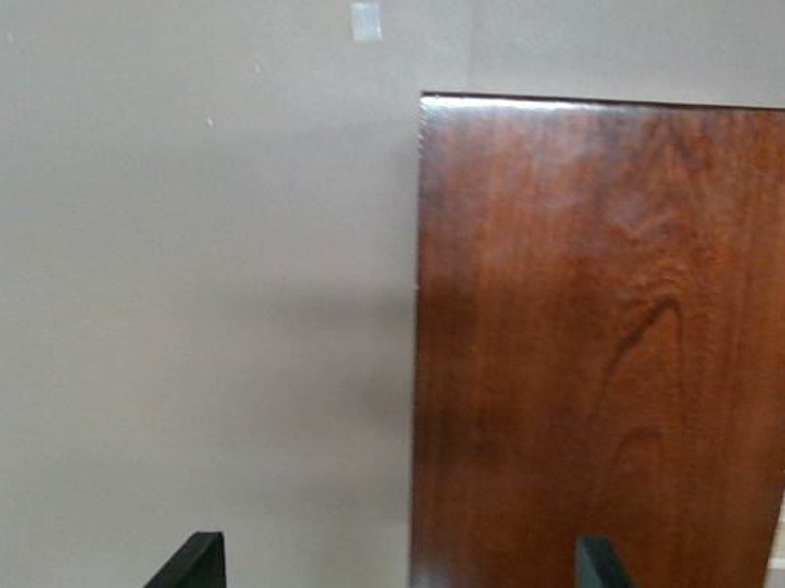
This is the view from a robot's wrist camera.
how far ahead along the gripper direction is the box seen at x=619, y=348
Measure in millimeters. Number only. 215
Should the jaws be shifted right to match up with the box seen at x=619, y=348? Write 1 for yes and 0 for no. 1
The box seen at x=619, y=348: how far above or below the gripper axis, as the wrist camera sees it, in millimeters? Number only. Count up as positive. 28
